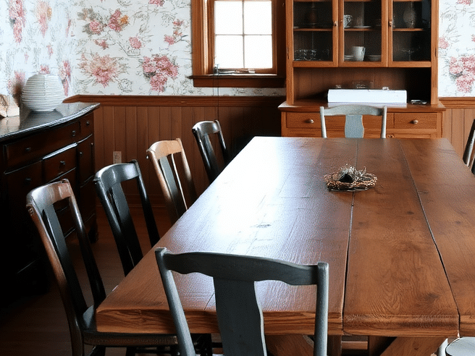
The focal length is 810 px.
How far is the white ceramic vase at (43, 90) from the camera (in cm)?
495.7
